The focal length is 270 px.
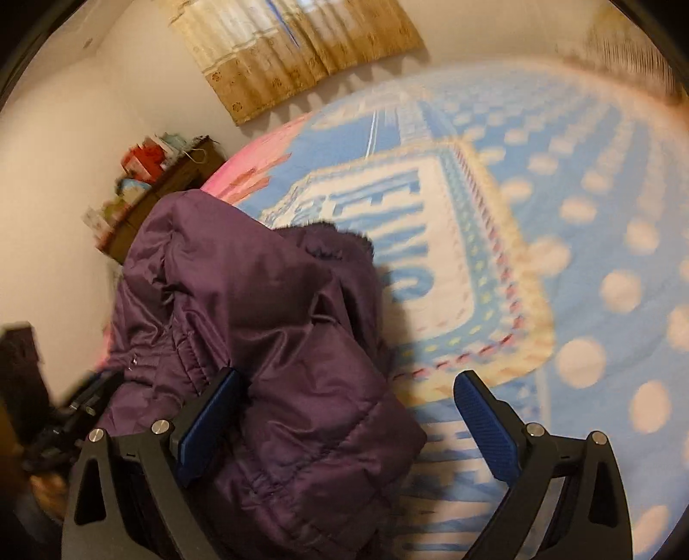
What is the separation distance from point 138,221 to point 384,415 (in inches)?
64.84

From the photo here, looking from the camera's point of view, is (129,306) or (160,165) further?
(160,165)

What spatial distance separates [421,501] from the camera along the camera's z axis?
80 millimetres

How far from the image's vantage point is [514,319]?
4.25 inches

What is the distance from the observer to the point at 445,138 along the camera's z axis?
252mm

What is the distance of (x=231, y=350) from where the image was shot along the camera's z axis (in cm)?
9.8

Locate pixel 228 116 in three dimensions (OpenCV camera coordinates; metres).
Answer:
(-0.882, -1.337, 1.459)

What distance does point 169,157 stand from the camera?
144.9 centimetres

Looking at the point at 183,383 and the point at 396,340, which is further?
the point at 396,340

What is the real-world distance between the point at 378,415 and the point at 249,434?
0.050m

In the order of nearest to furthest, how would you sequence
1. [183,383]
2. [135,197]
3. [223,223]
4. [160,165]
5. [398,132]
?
1. [183,383]
2. [223,223]
3. [398,132]
4. [135,197]
5. [160,165]

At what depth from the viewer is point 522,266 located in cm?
12.1

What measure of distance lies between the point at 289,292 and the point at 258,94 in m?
1.886

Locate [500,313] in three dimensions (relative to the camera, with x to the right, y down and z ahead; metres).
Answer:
(0.075, 0.008, 0.114)

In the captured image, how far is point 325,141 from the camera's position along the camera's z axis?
17.16 inches

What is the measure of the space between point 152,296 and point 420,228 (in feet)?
0.565

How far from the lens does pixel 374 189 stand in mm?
234

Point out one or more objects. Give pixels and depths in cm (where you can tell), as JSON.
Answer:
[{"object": "jacket", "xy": [258, 323], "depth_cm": 10.1}, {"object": "bedspread", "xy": [581, 259]}]
